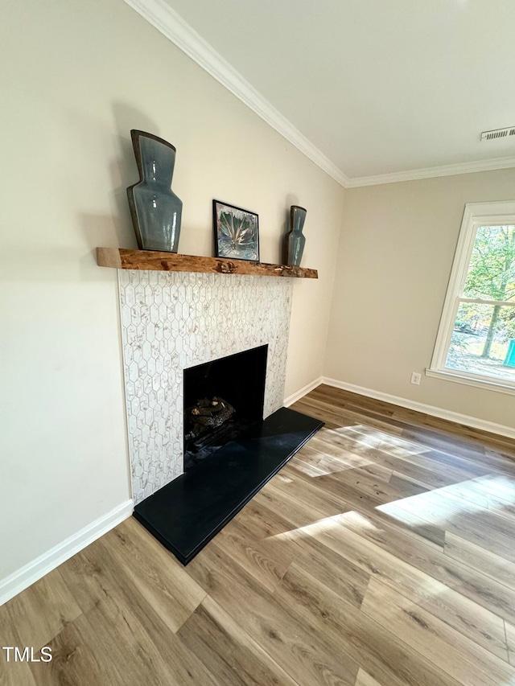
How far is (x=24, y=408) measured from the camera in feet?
3.49

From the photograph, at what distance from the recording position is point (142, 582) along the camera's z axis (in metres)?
1.20

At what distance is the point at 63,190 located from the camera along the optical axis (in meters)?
1.03

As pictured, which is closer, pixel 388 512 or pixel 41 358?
pixel 41 358

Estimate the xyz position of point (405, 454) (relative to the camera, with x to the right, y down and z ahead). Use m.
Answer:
(1.18, 0.89, 2.19)

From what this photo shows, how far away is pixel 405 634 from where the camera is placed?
1.08 m

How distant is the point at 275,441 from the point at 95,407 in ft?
4.60

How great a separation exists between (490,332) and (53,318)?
3.38 m

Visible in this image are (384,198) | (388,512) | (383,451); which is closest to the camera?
(388,512)

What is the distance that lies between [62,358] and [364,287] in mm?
2910

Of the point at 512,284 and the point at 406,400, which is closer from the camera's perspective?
the point at 512,284

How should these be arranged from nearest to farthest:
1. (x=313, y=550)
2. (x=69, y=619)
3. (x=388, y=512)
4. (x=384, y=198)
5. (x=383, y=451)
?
(x=69, y=619) < (x=313, y=550) < (x=388, y=512) < (x=383, y=451) < (x=384, y=198)

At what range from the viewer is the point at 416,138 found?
2062mm

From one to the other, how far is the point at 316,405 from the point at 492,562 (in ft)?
5.56

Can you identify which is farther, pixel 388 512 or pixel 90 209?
pixel 388 512

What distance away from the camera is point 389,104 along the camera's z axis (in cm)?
170

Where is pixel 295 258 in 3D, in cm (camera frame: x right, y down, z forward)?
(31, -69, 224)

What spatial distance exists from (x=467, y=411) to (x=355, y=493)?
5.69 feet

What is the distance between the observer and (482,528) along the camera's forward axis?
5.16ft

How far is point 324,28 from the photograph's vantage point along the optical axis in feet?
4.01

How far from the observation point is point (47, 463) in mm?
1157

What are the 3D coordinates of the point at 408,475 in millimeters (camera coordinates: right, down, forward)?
(1081, 951, 1960)

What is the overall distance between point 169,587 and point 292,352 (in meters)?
1.99
